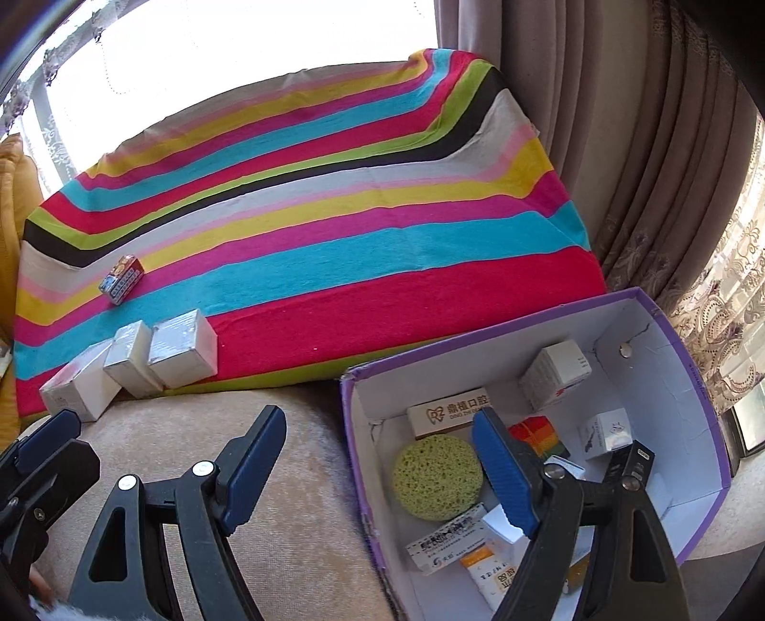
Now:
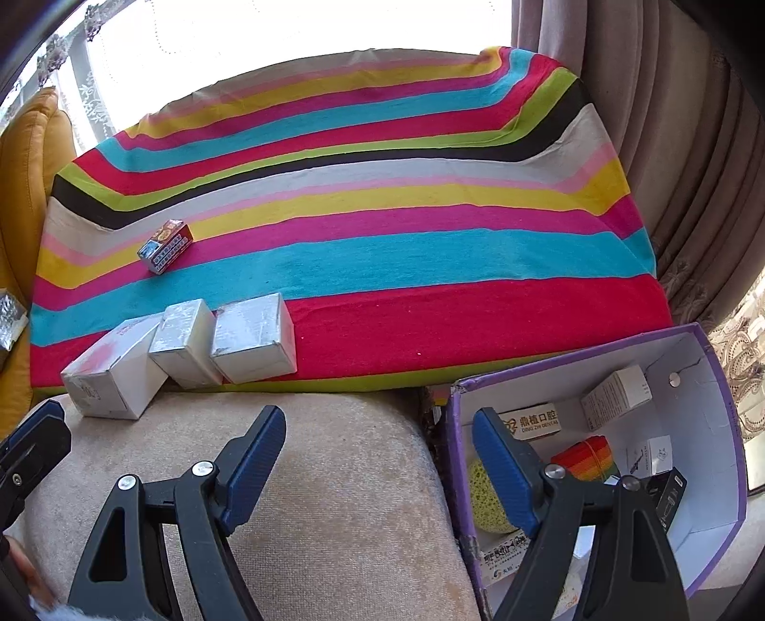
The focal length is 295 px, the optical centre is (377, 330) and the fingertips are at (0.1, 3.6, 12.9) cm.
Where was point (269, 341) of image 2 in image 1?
[186, 348]
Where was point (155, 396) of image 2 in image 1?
[110, 403]
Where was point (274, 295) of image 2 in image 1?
[194, 311]
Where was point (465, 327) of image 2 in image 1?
[360, 321]
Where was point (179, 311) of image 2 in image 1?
[125, 332]
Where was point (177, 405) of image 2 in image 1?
[127, 408]
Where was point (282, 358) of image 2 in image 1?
[201, 363]
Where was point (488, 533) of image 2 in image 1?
[425, 520]
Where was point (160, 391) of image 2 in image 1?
[115, 399]
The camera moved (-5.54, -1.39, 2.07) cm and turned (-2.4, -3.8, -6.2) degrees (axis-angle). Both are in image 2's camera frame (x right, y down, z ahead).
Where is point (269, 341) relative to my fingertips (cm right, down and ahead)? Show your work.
In image 1: (186, 348)
Lens distortion: too large to triangulate
Estimated depth ≈ 15.0 cm
Right of the camera ≈ -5.8 cm
Down from the camera ≈ 0.6 cm
Offset = (right, down, depth) − fingertips = (-5.8, 0.6, 15.0) − (0.1, 3.6, 12.9) = (-5.9, -3.0, 2.1) cm
Between the fingers? no
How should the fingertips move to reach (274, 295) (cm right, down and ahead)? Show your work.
In image 1: (194, 311)
Lens distortion: too large to triangulate
Estimated depth ≈ 17.1 cm
Right of the camera ≈ -6.3 cm
Down from the camera ≈ -2.1 cm
Offset = (right, down, depth) − fingertips = (-6.3, -2.1, 17.1) − (0.1, 3.6, 12.9) = (-6.4, -5.7, 4.2) cm
Between the fingers? no
